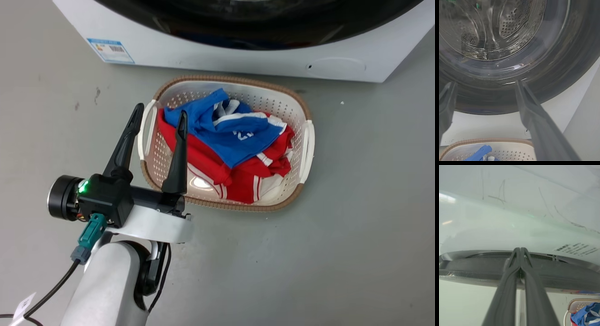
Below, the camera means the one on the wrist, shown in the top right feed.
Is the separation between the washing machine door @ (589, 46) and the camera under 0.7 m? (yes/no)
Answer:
yes
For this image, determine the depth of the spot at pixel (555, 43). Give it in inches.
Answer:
Estimated at 14.0 in.
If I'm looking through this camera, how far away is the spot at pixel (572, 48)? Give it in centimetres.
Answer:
Somewhere near 34.8 cm.
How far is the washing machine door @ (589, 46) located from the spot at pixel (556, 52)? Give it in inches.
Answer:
Around 2.7 in, point to point.
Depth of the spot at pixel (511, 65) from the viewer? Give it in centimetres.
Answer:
Approximately 39.3 cm.
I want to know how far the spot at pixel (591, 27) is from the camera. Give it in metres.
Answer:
Looks like 0.324 m.
